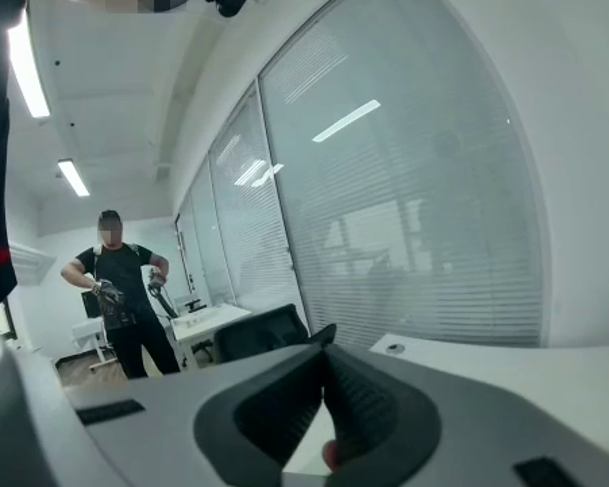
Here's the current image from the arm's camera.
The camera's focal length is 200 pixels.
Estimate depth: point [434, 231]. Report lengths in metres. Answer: 0.574 metres, roughly.
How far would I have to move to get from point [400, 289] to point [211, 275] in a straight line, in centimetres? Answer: Around 234.2 centimetres.
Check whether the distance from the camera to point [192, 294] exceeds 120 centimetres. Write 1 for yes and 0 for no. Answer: 1
